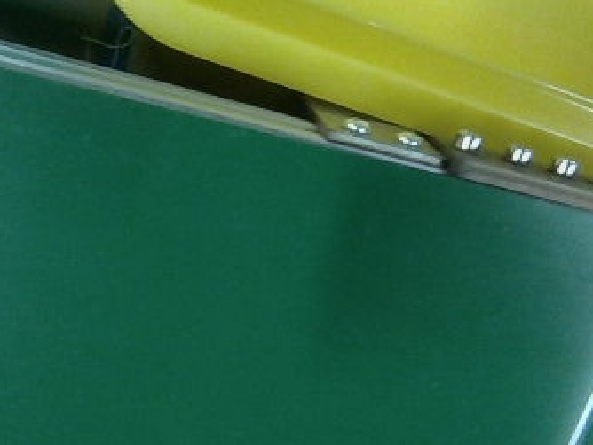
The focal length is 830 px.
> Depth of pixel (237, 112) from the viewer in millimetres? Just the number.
209
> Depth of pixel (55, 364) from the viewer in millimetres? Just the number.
224
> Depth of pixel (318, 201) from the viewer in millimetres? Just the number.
215
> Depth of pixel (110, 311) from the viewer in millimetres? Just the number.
220
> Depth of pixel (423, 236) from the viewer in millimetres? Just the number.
220
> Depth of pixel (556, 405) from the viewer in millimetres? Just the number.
239
